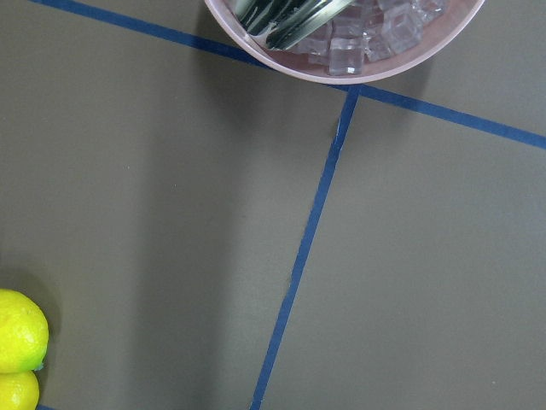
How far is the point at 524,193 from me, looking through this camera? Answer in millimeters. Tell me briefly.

Roughly 354 mm.

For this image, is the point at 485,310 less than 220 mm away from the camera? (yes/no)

No

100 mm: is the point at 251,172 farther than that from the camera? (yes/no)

Yes

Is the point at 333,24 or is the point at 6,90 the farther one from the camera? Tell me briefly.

The point at 6,90.

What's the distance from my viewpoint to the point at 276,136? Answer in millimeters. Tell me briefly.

Close to 357 mm.

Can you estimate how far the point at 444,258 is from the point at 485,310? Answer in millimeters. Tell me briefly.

Close to 66 mm.

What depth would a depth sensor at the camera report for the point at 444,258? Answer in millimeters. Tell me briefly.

I'd estimate 367 mm.

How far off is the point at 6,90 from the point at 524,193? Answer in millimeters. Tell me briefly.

roughly 482 mm

